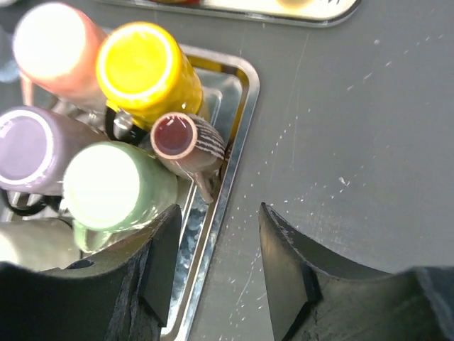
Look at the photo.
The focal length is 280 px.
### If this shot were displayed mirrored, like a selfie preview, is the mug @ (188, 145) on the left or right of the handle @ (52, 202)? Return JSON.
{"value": "left"}

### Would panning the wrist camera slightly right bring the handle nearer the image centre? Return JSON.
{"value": "no"}

